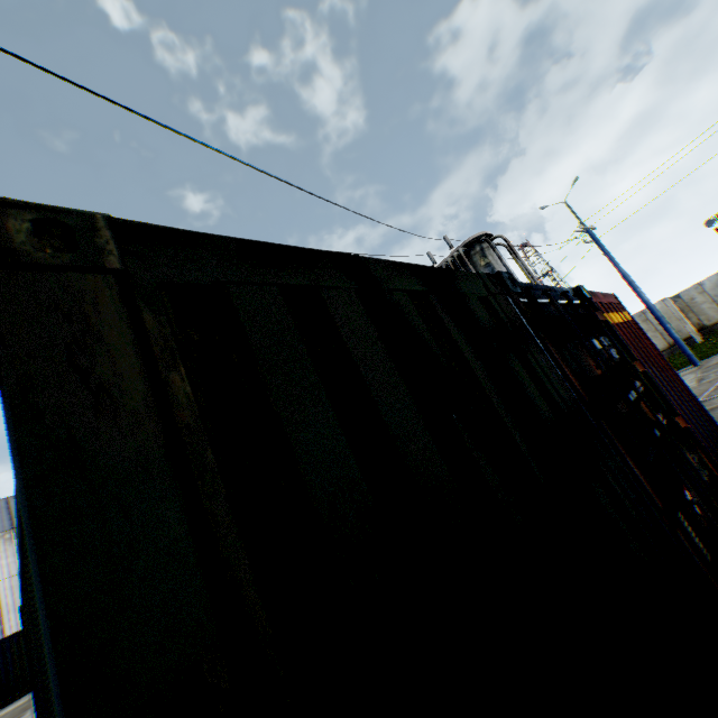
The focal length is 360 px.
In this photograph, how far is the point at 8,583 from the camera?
95.6 ft

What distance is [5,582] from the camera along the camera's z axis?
29.1 metres

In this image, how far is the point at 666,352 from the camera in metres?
23.3

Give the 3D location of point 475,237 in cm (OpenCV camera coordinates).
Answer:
(319, -334, 986)

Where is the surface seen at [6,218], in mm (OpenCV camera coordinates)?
(-745, -297, 758)

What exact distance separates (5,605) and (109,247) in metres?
43.3

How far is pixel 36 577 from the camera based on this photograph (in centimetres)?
59

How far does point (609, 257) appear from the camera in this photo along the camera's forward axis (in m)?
17.2

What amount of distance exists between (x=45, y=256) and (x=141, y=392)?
14.3 inches

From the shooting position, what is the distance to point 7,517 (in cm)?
3431

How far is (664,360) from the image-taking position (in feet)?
19.2

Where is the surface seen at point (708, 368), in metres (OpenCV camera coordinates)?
(13.14, 0.36, 13.50)

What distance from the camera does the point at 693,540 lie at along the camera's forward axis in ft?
7.73

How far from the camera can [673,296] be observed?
25250 mm

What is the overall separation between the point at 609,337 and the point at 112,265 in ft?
15.1

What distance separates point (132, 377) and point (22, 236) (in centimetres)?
38
